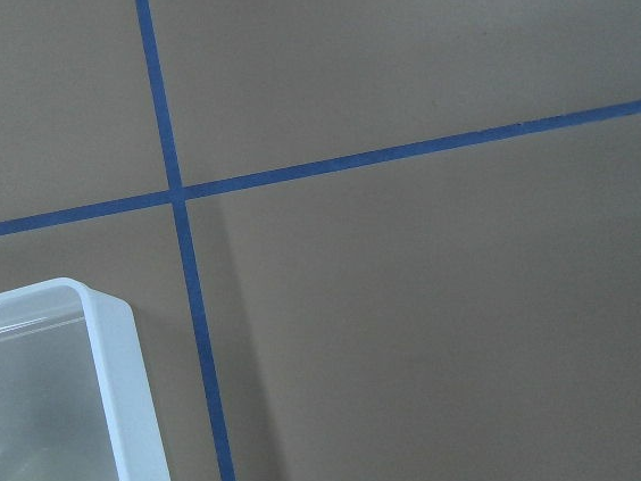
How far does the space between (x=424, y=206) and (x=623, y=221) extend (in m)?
0.153

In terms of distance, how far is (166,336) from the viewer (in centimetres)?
38.0

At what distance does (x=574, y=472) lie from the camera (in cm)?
38.4

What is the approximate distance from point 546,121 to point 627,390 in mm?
210

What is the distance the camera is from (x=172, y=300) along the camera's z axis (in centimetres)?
38.3

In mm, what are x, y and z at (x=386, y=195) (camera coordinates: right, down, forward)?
(50, -34, 402)

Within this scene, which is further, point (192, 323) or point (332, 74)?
point (332, 74)

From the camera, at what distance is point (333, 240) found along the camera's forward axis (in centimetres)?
39.5

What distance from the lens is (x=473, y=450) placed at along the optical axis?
15.03 inches

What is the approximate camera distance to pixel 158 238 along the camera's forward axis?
38.8 centimetres

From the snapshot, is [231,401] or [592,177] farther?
[592,177]

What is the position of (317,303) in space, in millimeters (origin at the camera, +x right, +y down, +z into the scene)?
(-2, 46, 389)

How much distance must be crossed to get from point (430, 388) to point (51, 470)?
0.273m

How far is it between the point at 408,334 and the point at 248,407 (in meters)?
0.127

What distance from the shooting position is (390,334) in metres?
0.389

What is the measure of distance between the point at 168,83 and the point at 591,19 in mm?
340

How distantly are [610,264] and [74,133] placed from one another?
0.416 meters

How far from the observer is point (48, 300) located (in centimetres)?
32.8

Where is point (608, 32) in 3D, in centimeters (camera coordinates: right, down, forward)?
(23.1, -16.7, 42.8)

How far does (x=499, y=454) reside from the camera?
0.383 meters

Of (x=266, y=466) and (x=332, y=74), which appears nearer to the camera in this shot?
(x=266, y=466)
